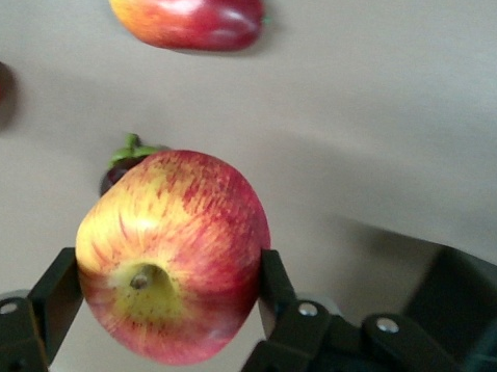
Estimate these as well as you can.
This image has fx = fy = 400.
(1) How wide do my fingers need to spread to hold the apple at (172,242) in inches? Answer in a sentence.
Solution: The physical width of the apple at (172,242) comes out to 2.9 inches.
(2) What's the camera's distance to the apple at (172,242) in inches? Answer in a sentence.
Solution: In this image, the depth of the apple at (172,242) is roughly 5.0 inches.
